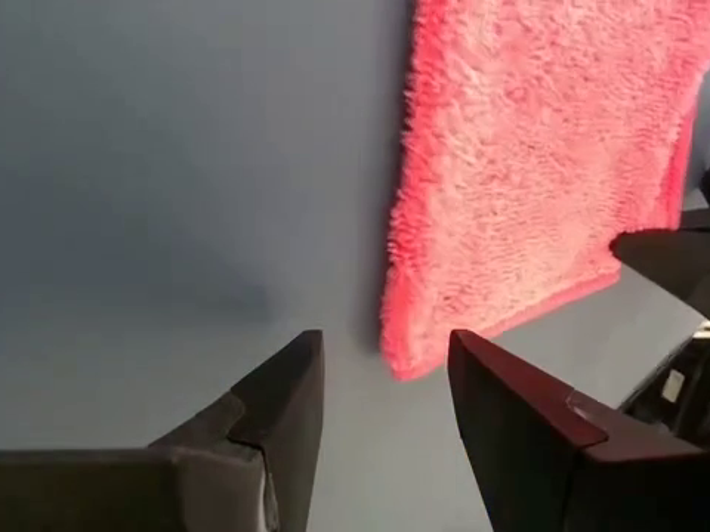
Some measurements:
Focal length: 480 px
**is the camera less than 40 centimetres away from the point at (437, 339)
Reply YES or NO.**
YES

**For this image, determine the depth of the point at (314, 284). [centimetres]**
12.6 centimetres

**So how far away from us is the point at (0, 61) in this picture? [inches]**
2.7 inches

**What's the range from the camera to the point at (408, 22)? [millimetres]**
112 millimetres

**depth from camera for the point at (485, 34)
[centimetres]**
12.0 centimetres

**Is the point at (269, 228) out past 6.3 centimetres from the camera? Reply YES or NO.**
YES

